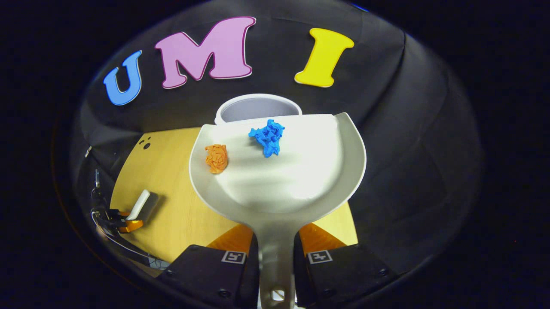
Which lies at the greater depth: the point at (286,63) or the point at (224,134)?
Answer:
The point at (286,63)
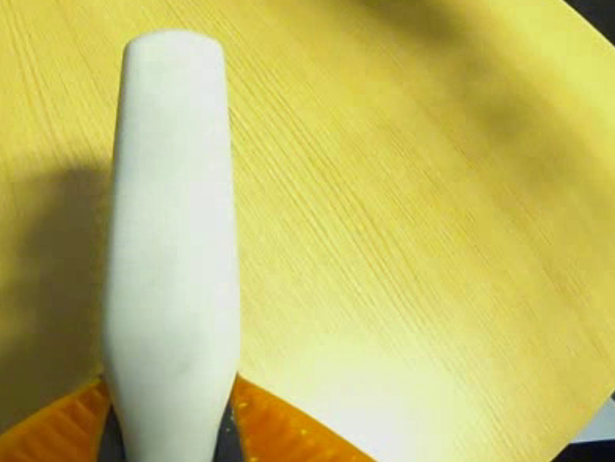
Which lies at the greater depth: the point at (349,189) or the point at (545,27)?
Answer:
The point at (545,27)
